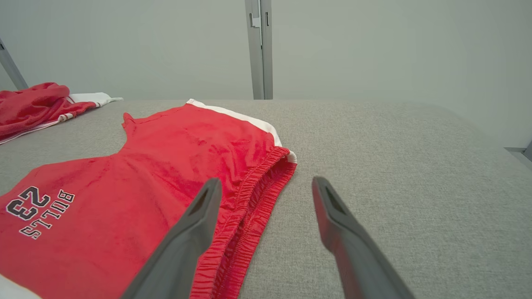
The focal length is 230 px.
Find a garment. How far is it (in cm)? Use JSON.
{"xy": [26, 110], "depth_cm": 38.8}
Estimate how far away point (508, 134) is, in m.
0.719
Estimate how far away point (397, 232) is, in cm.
20.3
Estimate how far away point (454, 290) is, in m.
0.166
